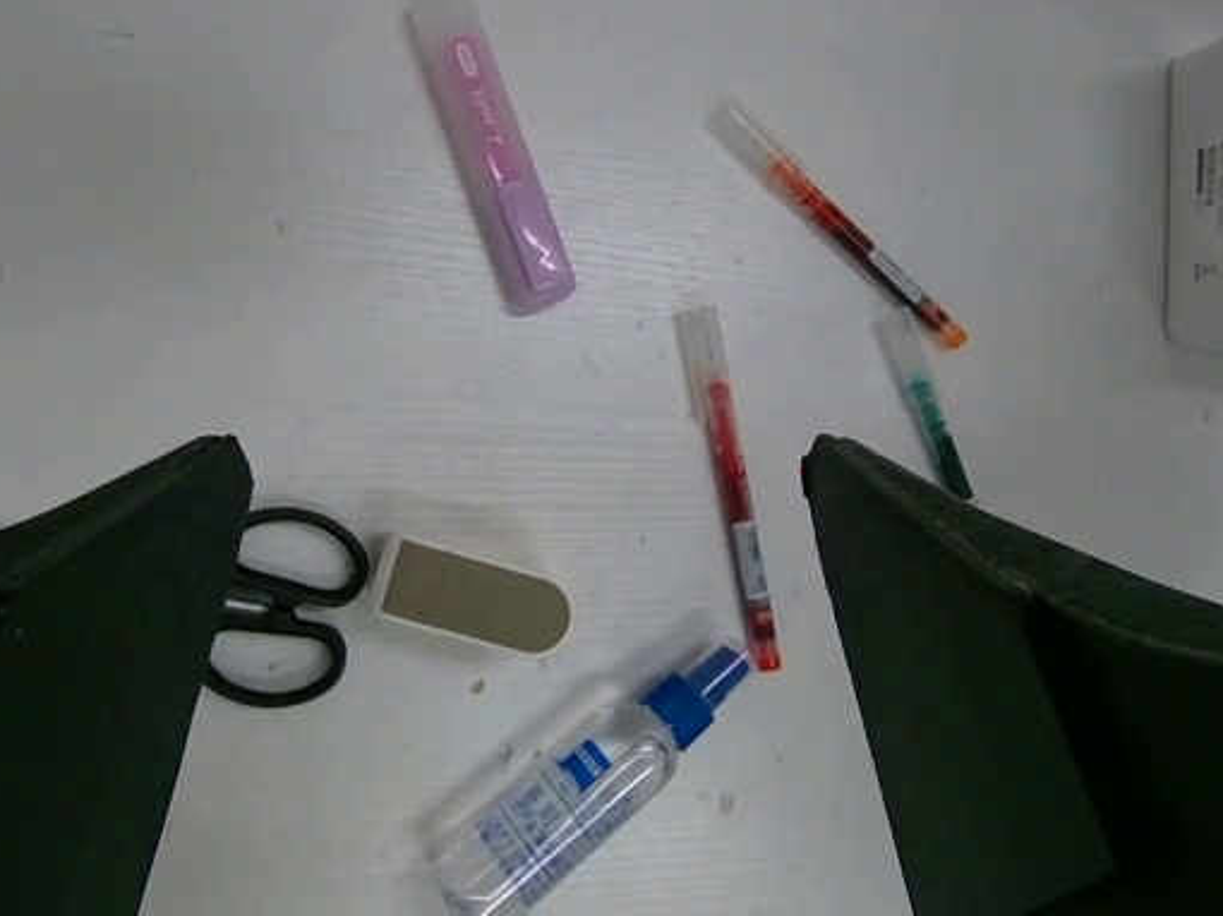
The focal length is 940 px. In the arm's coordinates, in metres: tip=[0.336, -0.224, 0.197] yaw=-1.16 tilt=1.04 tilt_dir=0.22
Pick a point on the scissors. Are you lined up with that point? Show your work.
Scissors: at (264, 603)
Where the gripper would land if it went straight down: (387, 463)
Offset right in the picture ≈ -0.039 m
Offset up in the picture ≈ -0.044 m
Picture right, in the arm's axes = (cos(yaw), sin(yaw)) = (cos(-1.16), sin(-1.16)) = (0.399, -0.917)
Picture up, in the arm's axes = (-sin(yaw), cos(yaw)) = (0.917, 0.399)
Move = offset right * picture right + offset up * picture up = -0.039 * (0.399, -0.917) + (-0.044) * (0.917, 0.399) = (-0.056, 0.018) m
New position = tip + move = (0.336, -0.224) + (-0.056, 0.018) = (0.280, -0.206) m
Length of the move = sqrt((-0.056)^2 + 0.018^2) = 0.059 m
Lined up (within 0.02 m)? 0.059 >= 0.02, so no
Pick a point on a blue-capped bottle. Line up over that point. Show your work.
Blue-capped bottle: at (504, 857)
Where the gripper would land if it went straight down: (387, 463)
Offset right in the picture ≈ 0.037 m
Offset up in the picture ≈ -0.127 m
Picture right, in the arm's axes = (cos(yaw), sin(yaw)) = (cos(-1.16), sin(-1.16)) = (0.399, -0.917)
Picture up, in the arm's axes = (-sin(yaw), cos(yaw)) = (0.917, 0.399)
Move = offset right * picture right + offset up * picture up = 0.037 * (0.399, -0.917) + (-0.127) * (0.917, 0.399) = (-0.102, -0.085) m
New position = tip + move = (0.336, -0.224) + (-0.102, -0.085) = (0.234, -0.309) m
Length of the move = sqrt((-0.102)^2 + (-0.085)^2) = 0.133 m
Lined up before the move (within 0.02 m)? 0.133 >= 0.02, so no
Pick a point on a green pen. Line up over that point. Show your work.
Green pen: at (895, 329)
Where the gripper would land if it went straight down: (387, 463)
Offset right in the picture ≈ 0.208 m
Offset up in the picture ≈ 0.054 m
Picture right, in the arm's axes = (cos(yaw), sin(yaw)) = (cos(-1.16), sin(-1.16)) = (0.399, -0.917)
Picture up, in the arm's axes = (-sin(yaw), cos(yaw)) = (0.917, 0.399)
Move = offset right * picture right + offset up * picture up = 0.208 * (0.399, -0.917) + 0.054 * (0.917, 0.399) = (0.133, -0.169) m
New position = tip + move = (0.336, -0.224) + (0.133, -0.169) = (0.469, -0.393) m
Length of the move = sqrt(0.133^2 + (-0.169)^2) = 0.215 m
Lined up before the move (within 0.02 m)? 0.215 >= 0.02, so no
